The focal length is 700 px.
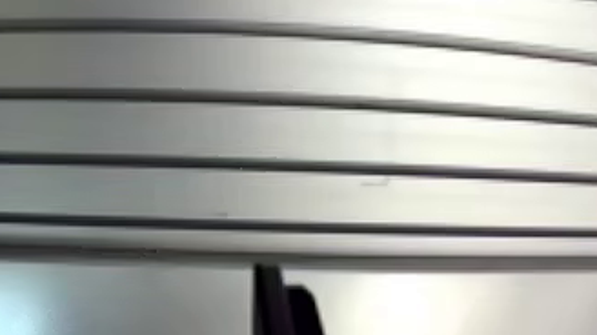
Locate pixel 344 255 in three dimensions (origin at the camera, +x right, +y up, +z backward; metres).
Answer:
(0.037, -0.069, -0.545)

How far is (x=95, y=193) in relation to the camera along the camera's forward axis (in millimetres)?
501

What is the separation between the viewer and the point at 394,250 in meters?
0.55

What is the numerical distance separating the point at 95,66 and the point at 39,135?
6.8cm

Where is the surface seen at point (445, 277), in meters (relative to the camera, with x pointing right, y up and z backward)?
(0.120, -0.088, -0.554)

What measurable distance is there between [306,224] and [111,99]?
175mm

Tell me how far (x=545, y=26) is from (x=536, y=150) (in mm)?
98

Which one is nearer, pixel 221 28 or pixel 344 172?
pixel 221 28

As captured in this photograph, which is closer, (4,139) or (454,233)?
(4,139)

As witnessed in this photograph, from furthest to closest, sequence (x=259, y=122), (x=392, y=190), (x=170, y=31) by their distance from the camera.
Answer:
(x=392, y=190)
(x=259, y=122)
(x=170, y=31)

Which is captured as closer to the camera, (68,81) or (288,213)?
(68,81)

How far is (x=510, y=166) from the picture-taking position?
534 millimetres

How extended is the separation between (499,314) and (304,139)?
234 millimetres

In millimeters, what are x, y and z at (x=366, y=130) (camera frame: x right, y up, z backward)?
(50, 27, -508)

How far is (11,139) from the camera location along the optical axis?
47.6 centimetres

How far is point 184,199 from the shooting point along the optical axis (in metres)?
0.51

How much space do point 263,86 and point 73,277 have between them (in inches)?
8.15

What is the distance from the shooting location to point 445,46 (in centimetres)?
49.4

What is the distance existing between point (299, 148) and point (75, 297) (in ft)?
0.69

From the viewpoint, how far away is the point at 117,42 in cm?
46.1

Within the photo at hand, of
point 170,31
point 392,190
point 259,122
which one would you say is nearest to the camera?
point 170,31

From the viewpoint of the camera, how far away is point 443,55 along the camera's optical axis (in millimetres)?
493

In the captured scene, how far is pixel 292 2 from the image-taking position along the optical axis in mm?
466
